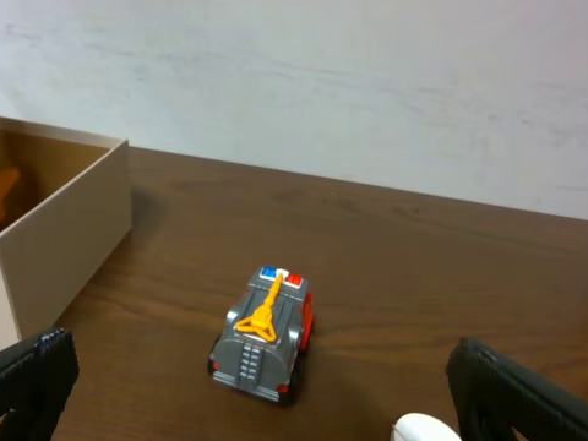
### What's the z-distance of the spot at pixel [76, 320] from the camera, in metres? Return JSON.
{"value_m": 0.300}

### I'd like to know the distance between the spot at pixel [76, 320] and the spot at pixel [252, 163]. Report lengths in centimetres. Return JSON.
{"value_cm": 36.7}

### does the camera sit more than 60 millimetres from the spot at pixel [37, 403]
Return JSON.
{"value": true}

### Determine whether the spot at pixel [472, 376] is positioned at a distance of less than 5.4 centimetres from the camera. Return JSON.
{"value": false}

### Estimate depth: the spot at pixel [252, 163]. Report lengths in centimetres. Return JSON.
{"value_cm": 60.9}

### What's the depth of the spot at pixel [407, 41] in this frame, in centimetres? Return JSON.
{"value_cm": 51.1}

